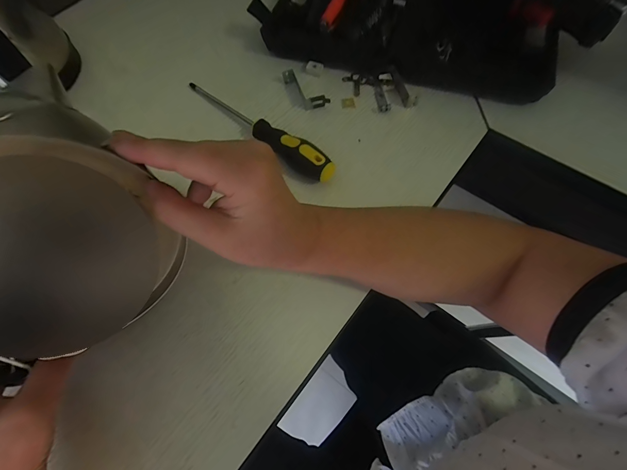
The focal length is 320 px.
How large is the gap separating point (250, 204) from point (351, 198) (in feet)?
0.579

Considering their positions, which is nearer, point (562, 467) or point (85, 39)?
point (562, 467)

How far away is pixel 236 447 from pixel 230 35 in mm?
486

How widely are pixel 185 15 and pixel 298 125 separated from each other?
278 mm

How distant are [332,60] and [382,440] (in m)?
0.513

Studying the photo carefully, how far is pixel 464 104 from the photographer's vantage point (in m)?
0.363

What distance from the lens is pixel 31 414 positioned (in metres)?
0.182

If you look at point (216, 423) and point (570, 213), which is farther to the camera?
point (570, 213)

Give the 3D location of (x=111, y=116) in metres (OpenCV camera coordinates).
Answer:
(-0.247, -0.145, 0.386)

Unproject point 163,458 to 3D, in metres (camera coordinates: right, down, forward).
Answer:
(-0.112, 0.168, 0.237)

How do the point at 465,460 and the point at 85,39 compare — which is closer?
the point at 465,460

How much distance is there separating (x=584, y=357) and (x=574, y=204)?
0.795ft

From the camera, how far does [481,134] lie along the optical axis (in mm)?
346

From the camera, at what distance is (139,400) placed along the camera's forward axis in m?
0.255

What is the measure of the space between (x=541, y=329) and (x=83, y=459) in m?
0.365

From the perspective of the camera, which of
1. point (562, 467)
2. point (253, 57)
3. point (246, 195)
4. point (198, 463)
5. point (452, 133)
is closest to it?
point (246, 195)

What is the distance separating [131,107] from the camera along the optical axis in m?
0.393

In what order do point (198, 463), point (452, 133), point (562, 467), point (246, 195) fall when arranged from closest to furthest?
point (246, 195) → point (562, 467) → point (198, 463) → point (452, 133)

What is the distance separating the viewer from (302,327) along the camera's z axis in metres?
0.272

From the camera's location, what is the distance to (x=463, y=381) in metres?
0.424

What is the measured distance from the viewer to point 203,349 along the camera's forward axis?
26.9 cm

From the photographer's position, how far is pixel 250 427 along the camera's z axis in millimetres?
244

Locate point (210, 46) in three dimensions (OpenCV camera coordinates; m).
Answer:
(-0.141, -0.259, 0.434)
